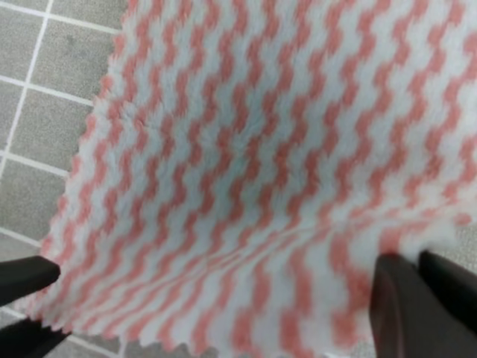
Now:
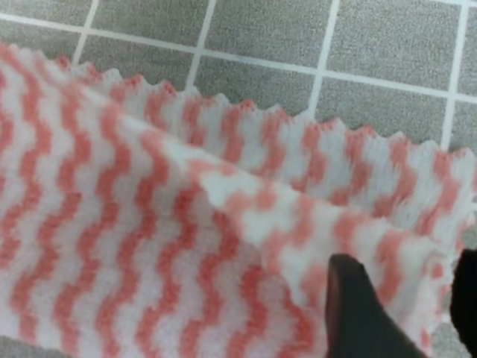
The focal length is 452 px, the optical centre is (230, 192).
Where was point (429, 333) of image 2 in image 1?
out of view
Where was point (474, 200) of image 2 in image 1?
out of view
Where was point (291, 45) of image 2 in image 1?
out of view
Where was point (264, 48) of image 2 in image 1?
out of view
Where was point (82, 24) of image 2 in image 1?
out of view
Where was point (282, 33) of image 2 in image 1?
out of view
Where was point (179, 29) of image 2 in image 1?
out of view
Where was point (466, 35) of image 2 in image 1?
out of view
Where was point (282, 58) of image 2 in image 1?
out of view
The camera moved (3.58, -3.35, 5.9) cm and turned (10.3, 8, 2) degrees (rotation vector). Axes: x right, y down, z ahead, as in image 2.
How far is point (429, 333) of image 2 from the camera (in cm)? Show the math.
Match in image 1: out of view, so can't triangulate
Depth ~ 15.0 cm
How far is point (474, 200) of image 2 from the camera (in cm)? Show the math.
Match in image 1: out of view, so can't triangulate
Depth ~ 16.2 cm
